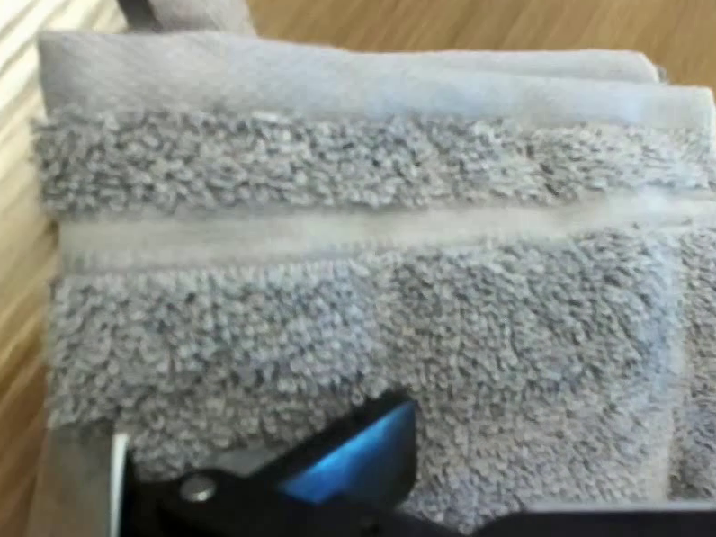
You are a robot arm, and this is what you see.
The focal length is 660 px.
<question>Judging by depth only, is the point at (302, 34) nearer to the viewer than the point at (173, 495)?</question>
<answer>No.</answer>
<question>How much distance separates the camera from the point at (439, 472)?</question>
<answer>About 0.14 meters.</answer>
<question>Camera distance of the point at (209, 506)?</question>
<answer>About 0.09 meters.</answer>
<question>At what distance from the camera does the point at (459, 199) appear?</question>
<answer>About 0.14 meters.</answer>
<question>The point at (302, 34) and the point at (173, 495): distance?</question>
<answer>About 0.10 meters.</answer>
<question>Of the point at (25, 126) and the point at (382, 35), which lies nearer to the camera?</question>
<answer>The point at (25, 126).</answer>
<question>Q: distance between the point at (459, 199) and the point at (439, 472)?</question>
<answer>About 0.06 meters.</answer>
